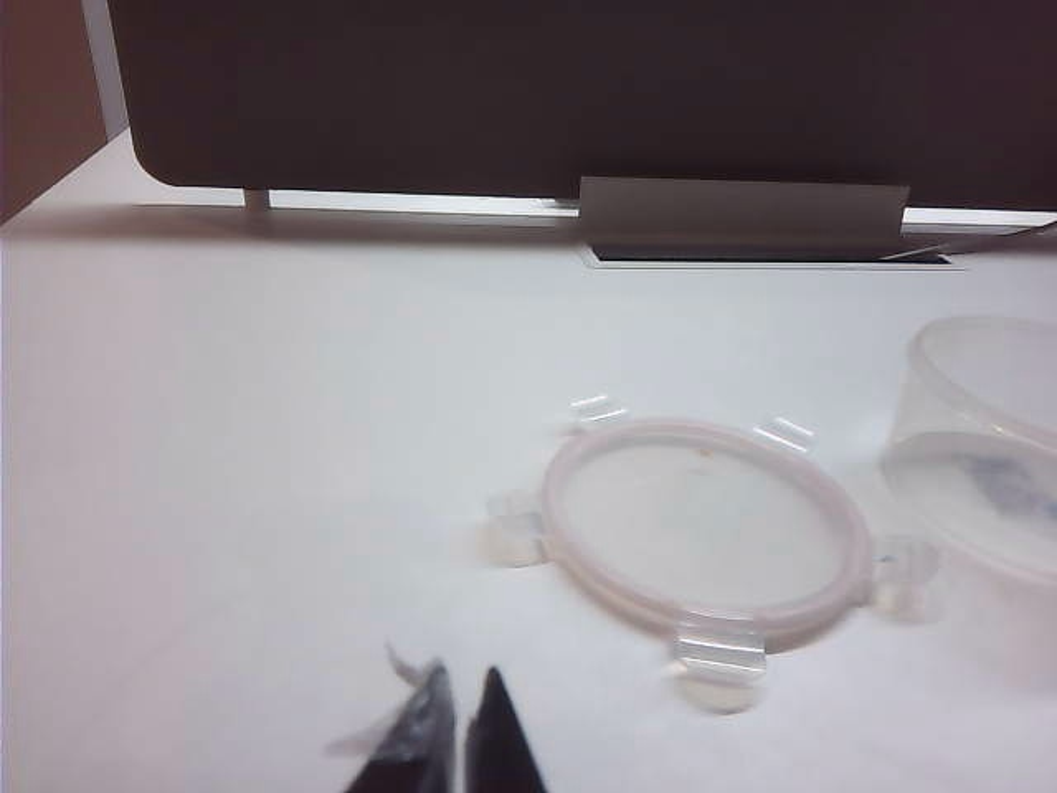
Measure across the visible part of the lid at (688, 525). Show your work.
Real size ≈ 15.7 cm
Opposite edges: (542, 505), (869, 550)
Size in the image = √((869 - 542)² + (550 - 505)²) = 330 px
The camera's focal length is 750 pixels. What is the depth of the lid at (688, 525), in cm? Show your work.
Distance from the camera = focal length · real size / size in the image = 750 · 15.7 / 330 = 35.7 cm
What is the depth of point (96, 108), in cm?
85.2
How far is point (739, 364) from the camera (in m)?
0.534
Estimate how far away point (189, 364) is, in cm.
47.3
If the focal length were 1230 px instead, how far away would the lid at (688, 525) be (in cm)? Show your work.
Distance from the camera = focal length · real size / size in the image = 1230 · 15.7 / 330 = 58.5 cm
